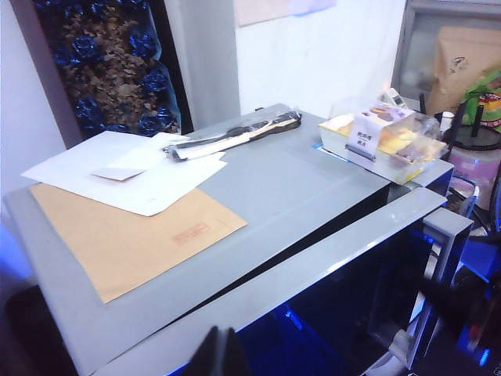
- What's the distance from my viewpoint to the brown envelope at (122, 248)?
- Approximately 329 millimeters.
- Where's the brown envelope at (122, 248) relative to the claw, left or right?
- Left.
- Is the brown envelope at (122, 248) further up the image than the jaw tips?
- Yes.
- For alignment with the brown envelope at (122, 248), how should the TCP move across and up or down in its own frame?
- Left by 117 millimeters and down by 128 millimeters.
